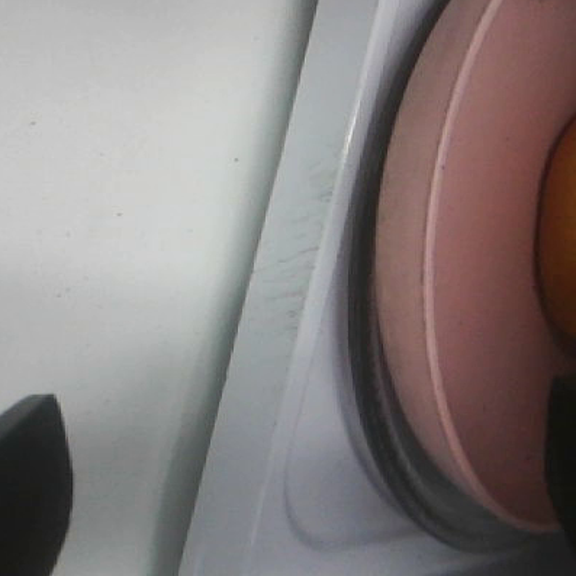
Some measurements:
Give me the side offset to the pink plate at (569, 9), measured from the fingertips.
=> right 0.092 m
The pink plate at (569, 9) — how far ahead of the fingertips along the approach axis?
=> about 0.169 m
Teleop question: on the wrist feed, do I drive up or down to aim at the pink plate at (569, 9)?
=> up
